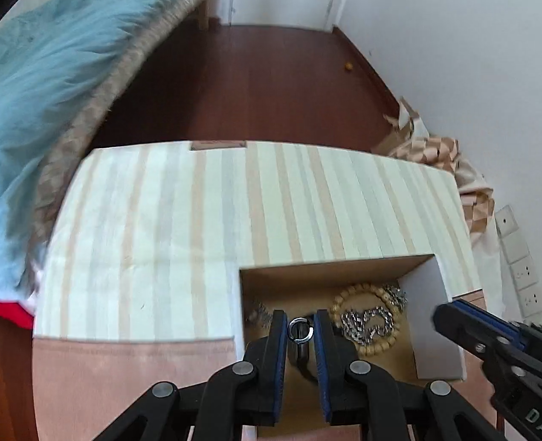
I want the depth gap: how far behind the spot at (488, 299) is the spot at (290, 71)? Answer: 807 mm
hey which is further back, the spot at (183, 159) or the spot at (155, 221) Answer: The spot at (183, 159)
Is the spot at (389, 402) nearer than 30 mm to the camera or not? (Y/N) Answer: N
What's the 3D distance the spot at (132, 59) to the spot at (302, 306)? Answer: 700 mm
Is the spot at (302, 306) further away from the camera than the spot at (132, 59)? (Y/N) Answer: N
